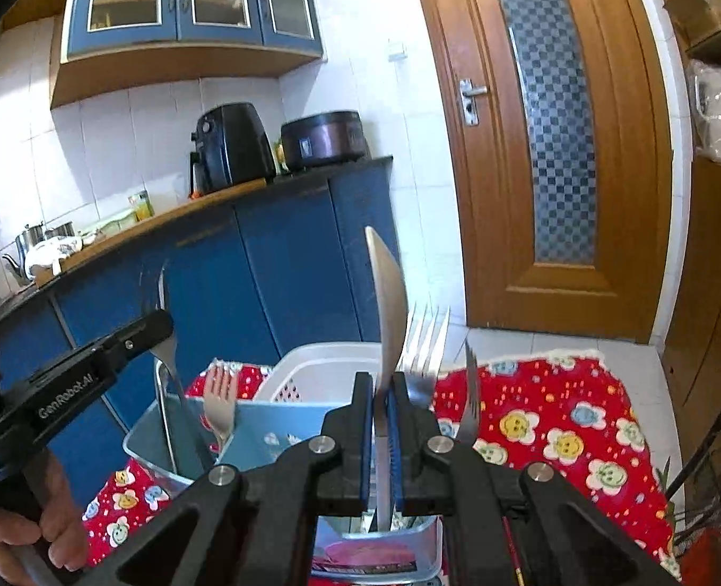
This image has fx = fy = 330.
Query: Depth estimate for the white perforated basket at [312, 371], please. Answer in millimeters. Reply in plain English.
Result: The white perforated basket at [312, 371] lies at roughly 330 mm from the camera.
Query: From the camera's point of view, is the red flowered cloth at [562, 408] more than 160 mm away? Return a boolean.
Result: True
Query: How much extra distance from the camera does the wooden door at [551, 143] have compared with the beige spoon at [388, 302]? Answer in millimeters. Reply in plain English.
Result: The depth of the wooden door at [551, 143] minus the depth of the beige spoon at [388, 302] comes out to 798 mm.
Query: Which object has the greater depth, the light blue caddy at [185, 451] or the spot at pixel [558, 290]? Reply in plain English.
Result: Between the spot at pixel [558, 290] and the light blue caddy at [185, 451], the one that lies farther from the camera is the spot at pixel [558, 290].
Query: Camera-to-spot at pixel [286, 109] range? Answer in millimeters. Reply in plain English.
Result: In this image, the depth of the spot at pixel [286, 109] is roughly 1404 mm.
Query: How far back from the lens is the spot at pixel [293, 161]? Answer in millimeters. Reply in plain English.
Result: The estimated depth of the spot at pixel [293, 161] from the camera is 1141 mm.
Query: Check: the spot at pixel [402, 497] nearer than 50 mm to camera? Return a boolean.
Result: False
